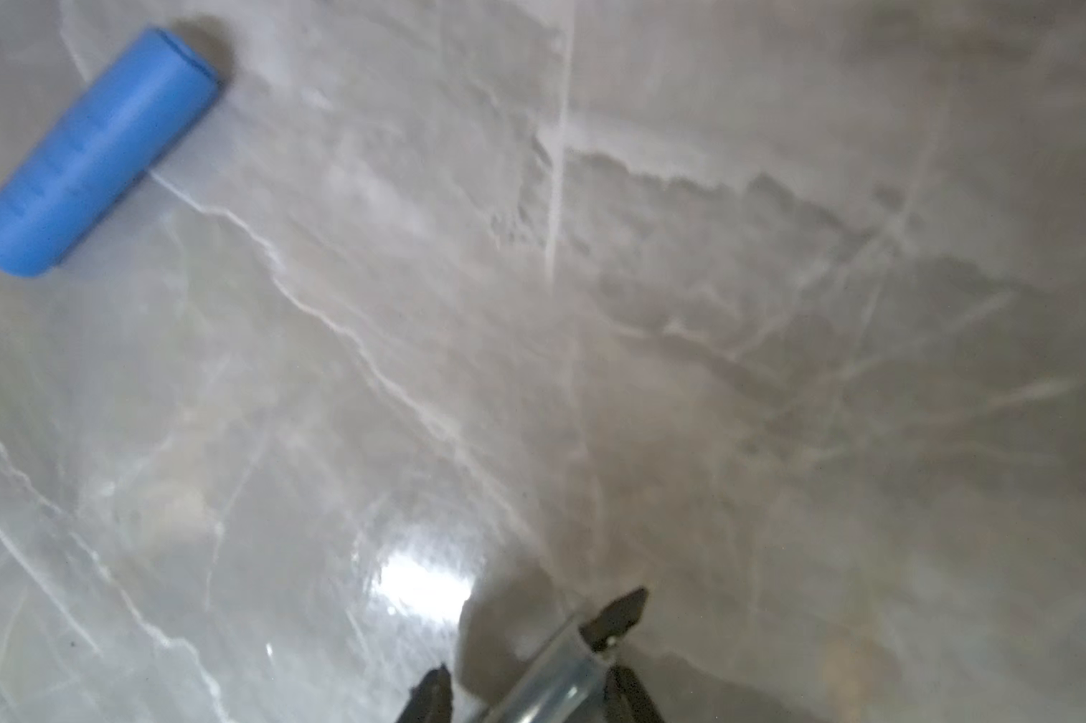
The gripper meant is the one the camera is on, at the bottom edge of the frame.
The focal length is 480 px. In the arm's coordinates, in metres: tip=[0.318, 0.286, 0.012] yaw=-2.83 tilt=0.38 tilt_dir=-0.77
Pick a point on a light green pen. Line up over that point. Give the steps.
Light green pen: pixel (568, 669)
Where the gripper would land: (521, 697)
Offset right in the picture ≈ 0.009 m
Offset up in the picture ≈ 0.005 m
Picture right, in the arm's axes = (cos(yaw), sin(yaw)) = (cos(-2.83), sin(-2.83)) = (-0.952, -0.307)
Picture up, in the arm's axes = (-sin(yaw), cos(yaw)) = (0.307, -0.952)
Move = offset right * picture right + offset up * picture up = 0.009 * (-0.952, -0.307) + 0.005 * (0.307, -0.952) = (-0.007, -0.008) m
Target = tip + move = (0.318, 0.286) + (-0.007, -0.008) = (0.311, 0.278) m
Length of the move = sqrt((-0.007)^2 + (-0.008)^2) = 0.011 m
Lined up to begin with (within 0.02 m)? 0.011 < 0.02, so yes
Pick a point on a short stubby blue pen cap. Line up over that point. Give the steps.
Short stubby blue pen cap: pixel (152, 93)
Where the gripper would land: (521, 697)
Offset right in the picture ≈ -0.065 m
Offset up in the picture ≈ 0.106 m
Picture right, in the arm's axes = (cos(yaw), sin(yaw)) = (cos(-2.83), sin(-2.83)) = (-0.952, -0.307)
Picture up, in the arm's axes = (-sin(yaw), cos(yaw)) = (0.307, -0.952)
Move = offset right * picture right + offset up * picture up = -0.065 * (-0.952, -0.307) + 0.106 * (0.307, -0.952) = (0.094, -0.081) m
Target = tip + move = (0.318, 0.286) + (0.094, -0.081) = (0.412, 0.205) m
Length of the move = sqrt(0.094^2 + (-0.081)^2) = 0.124 m
Lined up to begin with (within 0.02 m)? 0.124 >= 0.02, so no
